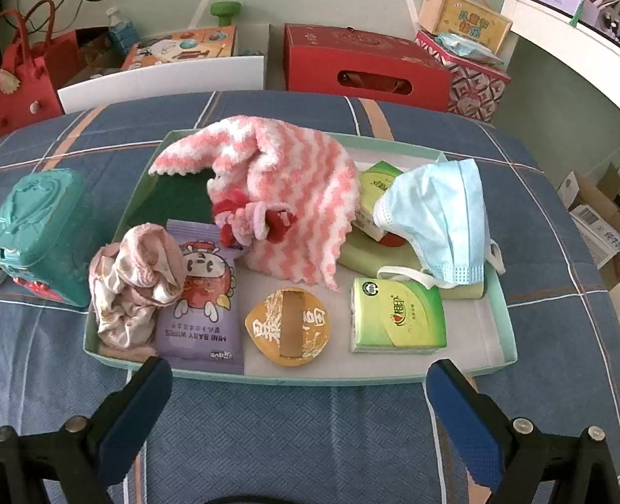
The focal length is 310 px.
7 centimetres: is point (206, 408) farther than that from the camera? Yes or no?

Yes.

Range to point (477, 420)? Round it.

7 centimetres.

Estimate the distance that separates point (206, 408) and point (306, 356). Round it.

7 centimetres.

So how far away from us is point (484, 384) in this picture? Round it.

19 centimetres.

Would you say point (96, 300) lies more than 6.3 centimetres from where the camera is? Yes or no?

Yes.

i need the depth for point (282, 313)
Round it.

19 centimetres.

